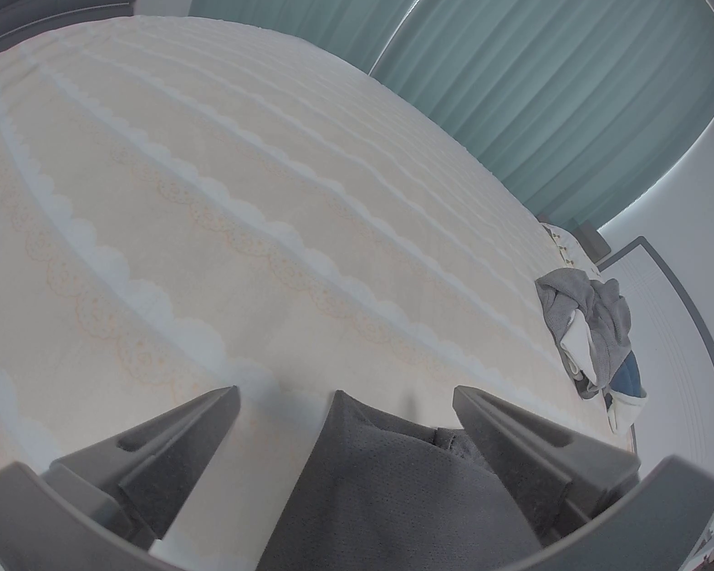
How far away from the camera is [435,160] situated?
17.17 inches

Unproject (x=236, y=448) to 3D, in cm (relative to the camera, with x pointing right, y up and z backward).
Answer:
(-4.5, -6.3, -7.4)

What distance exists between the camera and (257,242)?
0.410 ft

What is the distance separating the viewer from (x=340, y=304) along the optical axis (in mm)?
135

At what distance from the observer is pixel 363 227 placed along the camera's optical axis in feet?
0.600

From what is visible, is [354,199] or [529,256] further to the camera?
[529,256]

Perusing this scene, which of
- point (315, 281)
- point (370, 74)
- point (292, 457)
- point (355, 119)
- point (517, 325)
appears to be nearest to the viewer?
point (292, 457)

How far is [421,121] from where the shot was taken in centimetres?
69.3

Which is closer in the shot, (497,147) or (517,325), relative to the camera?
(517,325)

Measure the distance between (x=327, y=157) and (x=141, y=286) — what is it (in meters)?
0.195

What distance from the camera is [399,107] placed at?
0.639m

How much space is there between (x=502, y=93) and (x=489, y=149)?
12.76 inches

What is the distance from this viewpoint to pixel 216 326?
0.093m

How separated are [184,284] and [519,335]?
31.4 centimetres

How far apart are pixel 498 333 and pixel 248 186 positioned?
0.835 ft

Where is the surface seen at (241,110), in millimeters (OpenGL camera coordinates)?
(-114, 175, -185)

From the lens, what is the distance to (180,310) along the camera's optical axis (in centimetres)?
8.7

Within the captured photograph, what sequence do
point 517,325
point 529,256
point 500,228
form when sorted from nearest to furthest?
point 517,325 < point 500,228 < point 529,256

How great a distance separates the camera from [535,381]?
0.708ft

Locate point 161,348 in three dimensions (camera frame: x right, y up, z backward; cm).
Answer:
(-7.8, -2.6, -7.6)

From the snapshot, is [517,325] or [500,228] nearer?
[517,325]

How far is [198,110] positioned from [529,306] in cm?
46.7
